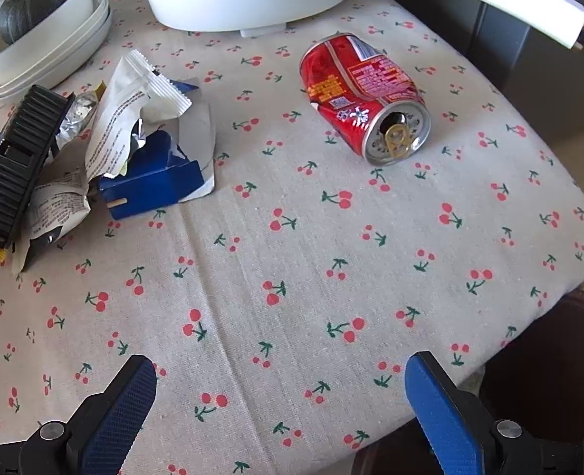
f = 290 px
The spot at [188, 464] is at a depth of 12.6 centimetres.
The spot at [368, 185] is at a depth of 18.5 centimetres.
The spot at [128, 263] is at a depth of 17.1 centimetres.
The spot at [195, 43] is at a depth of 25.8 centimetres.
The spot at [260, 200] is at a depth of 18.4 centimetres.
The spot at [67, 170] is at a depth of 20.2 centimetres.
